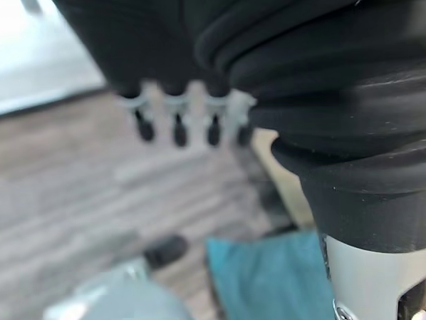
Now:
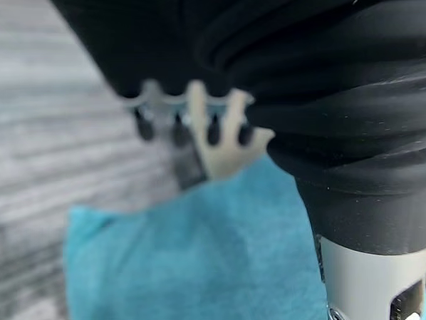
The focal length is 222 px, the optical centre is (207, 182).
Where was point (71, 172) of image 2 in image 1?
[203, 216]
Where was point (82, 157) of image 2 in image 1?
[207, 206]
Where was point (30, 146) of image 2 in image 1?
[182, 204]
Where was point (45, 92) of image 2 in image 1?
[183, 168]
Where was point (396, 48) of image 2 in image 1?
on the gripper
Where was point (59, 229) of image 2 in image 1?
[203, 251]
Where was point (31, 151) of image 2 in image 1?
[183, 207]
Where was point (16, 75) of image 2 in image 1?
[167, 161]
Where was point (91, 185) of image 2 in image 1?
[214, 224]
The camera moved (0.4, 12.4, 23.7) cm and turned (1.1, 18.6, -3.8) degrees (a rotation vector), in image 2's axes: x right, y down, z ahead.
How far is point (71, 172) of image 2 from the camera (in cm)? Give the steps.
In image 1: (203, 216)
Lens distortion: small
With the camera's turn undone = (203, 216) rotated by (-1.1, -18.6, 3.8) degrees = (125, 220)
Shift in x = 125 − 71 = 54 px
Pixels from centre = 125 − 207 = -82 px
Depth = (focal length × move right − pixels from centre × move ahead) / shift = (222 × 0.4 − (-82) × 23.7) / 54 = (88.8 − (-1943.4)) / 54 = 2032.2 / 54 = 37.6 cm
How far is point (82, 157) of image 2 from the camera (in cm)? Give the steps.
In image 1: (207, 206)
Lens distortion: small
With the camera's turn undone = (207, 206) rotated by (-1.1, -18.6, 3.8) degrees = (130, 209)
Shift in y = 209 − 157 = 52 px
Pixels from centre = 209 − 182 = 27 px
Depth = (focal length × move down − pixels from centre × move ahead) / shift = (222 × 12.4 − 27 × 23.7) / 52 = (2752.8 − 639.9) / 52 = 2112.9 / 52 = 40.6 cm
